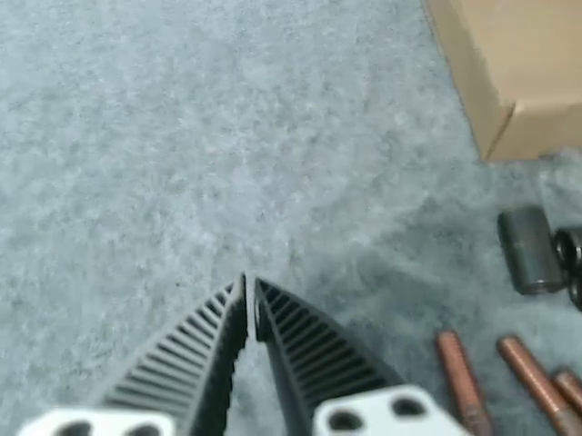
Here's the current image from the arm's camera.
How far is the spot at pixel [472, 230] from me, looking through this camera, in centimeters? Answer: 17.3 centimeters
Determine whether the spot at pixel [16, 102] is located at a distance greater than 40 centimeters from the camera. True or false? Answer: false
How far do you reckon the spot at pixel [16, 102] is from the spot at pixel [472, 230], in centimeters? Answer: 25.7 centimeters
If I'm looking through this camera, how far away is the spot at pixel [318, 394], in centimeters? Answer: 8.3 centimeters
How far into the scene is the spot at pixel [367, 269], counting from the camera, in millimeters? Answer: 171 millimeters
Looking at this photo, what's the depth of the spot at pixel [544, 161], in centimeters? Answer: 18.4 centimeters
